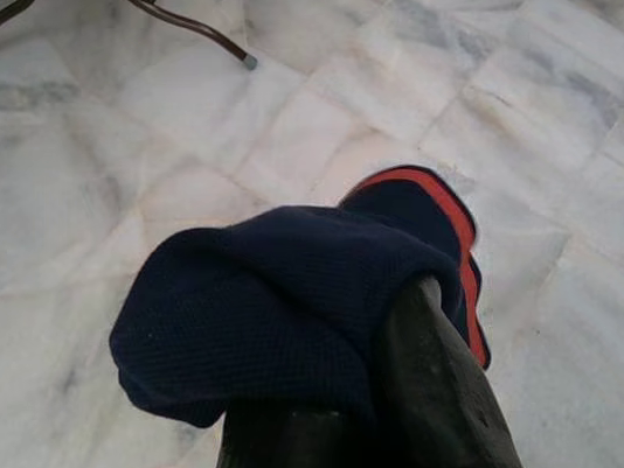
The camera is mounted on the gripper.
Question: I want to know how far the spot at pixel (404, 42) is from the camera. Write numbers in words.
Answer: one hundred one centimetres

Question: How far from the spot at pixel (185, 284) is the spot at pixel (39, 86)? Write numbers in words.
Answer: one hundred twelve centimetres

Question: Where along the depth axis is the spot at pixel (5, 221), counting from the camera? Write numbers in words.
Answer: eighty-five centimetres

